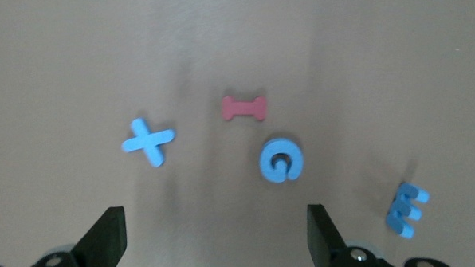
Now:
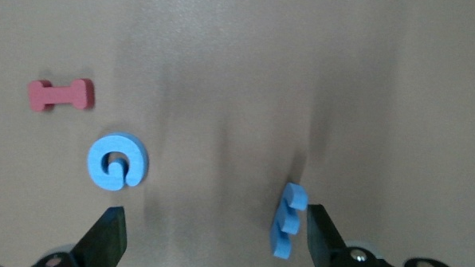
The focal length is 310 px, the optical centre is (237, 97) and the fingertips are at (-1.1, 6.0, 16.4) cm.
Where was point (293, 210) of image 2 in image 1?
[415, 203]
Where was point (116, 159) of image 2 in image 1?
[282, 158]
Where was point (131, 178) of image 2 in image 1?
[291, 174]
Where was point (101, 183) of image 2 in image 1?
[269, 176]
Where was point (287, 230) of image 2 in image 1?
[413, 217]
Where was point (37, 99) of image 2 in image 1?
[228, 110]
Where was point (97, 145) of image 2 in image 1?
[269, 147]
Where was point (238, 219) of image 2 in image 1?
[364, 209]
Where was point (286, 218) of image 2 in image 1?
[412, 209]
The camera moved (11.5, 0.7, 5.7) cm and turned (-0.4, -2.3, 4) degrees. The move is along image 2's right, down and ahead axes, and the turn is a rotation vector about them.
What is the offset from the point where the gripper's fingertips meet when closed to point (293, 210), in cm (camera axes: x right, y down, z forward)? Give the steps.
Match in image 1: (415, 203)
Lens distortion: small
With the camera's turn undone = (415, 203) rotated by (0.4, 2.3, -4) degrees = (439, 190)
Disparity in x = 439 − 293 = 146 px
Pixels from centre = 439 − 237 = 202 px
Depth = (focal length × move right − pixels from centre × move ahead) / disparity = (310 × 11.5 − 202 × 5.7) / 146 = (3565 − 1151.4) / 146 = 2413.6 / 146 = 16.5 cm
Right of the camera = (x − centre x) × depth / focal length = (293 − 237) × 16.5 / 310 = 3.0 cm
Down from the camera = (y − centre y) × depth / focal length = (210 − 97) × 16.5 / 310 = 6.0 cm
From the fingertips = (right, down, depth) − fingertips = (3.0, 6.0, 16.5) − (-1.1, 6.0, 16.4) = (4.1, 0.0, 0.1) cm
Between the fingers? maybe
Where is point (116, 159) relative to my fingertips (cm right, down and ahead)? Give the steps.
Match in image 1: (282, 158)
Lens distortion: small
With the camera's turn undone = (282, 158) rotated by (0.4, 2.3, -4) degrees = (299, 152)
Disparity in x = 299 − 116 = 183 px
Pixels from centre = 299 − 237 = 62 px
Depth = (focal length × move right − pixels from centre × move ahead) / disparity = (310 × 11.5 − 62 × 5.7) / 183 = (3565 − 353.4) / 183 = 3211.6 / 183 = 17.5 cm
Right of the camera = (x − centre x) × depth / focal length = (116 − 237) × 17.5 / 310 = -6.8 cm
Down from the camera = (y − centre y) × depth / focal length = (159 − 97) × 17.5 / 310 = 3.5 cm
From the fingertips = (right, down, depth) − fingertips = (-6.8, 3.5, 17.5) − (-1.1, 6.0, 16.4) = (-5.7, -2.5, 1.1) cm
Between the fingers? no
